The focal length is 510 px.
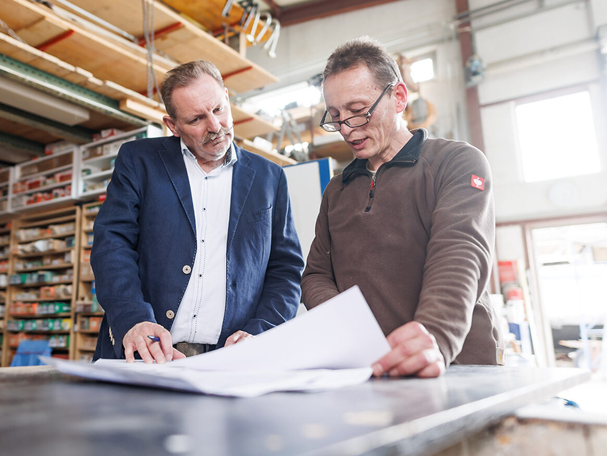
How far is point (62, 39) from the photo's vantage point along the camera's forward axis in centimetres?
371

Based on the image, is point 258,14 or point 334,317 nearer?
point 334,317

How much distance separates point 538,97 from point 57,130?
5683 mm

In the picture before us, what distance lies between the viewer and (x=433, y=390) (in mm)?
554

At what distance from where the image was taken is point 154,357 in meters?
1.01

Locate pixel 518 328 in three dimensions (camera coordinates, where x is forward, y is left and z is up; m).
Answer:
(5.82, -2.35, -1.09)

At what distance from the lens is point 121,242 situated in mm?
1371

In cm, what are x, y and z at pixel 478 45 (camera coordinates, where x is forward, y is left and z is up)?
(693, -232, 244)

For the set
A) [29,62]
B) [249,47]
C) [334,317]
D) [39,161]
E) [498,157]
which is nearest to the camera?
[334,317]

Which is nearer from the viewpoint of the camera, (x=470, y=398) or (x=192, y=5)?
(x=470, y=398)

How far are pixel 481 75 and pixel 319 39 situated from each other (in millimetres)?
2421

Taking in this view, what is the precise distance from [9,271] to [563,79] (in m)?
6.65

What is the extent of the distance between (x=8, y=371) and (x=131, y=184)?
73 centimetres

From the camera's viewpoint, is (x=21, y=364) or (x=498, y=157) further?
(x=498, y=157)

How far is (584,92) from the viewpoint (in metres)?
6.42

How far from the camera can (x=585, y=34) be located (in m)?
6.34

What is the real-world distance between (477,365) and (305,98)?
7.20m

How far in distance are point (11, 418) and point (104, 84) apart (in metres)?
3.68

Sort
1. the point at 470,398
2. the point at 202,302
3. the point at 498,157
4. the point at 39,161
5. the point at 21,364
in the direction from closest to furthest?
the point at 470,398
the point at 202,302
the point at 21,364
the point at 39,161
the point at 498,157

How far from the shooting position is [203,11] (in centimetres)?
494

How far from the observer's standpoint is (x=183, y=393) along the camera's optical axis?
56 centimetres

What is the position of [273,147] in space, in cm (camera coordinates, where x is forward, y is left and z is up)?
(567, 33, 90)

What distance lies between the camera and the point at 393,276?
3.73 ft
